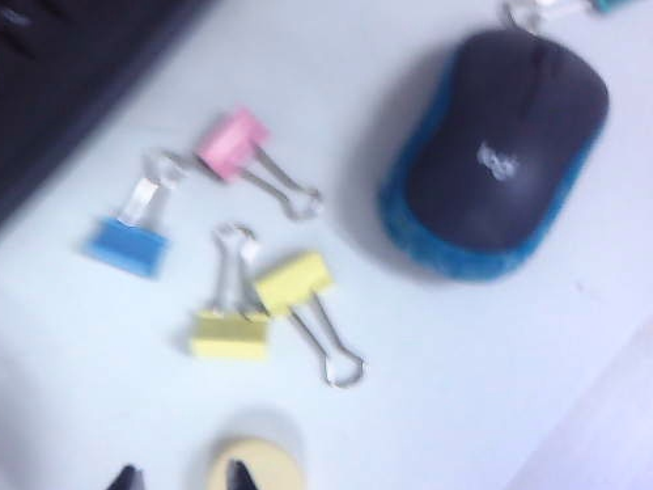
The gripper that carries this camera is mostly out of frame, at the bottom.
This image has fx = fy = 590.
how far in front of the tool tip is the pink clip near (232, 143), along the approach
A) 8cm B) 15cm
B
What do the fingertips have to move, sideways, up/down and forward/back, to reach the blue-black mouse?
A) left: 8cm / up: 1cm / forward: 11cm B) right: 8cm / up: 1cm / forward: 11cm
B
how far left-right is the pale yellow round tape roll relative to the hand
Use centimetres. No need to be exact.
Right: 2cm
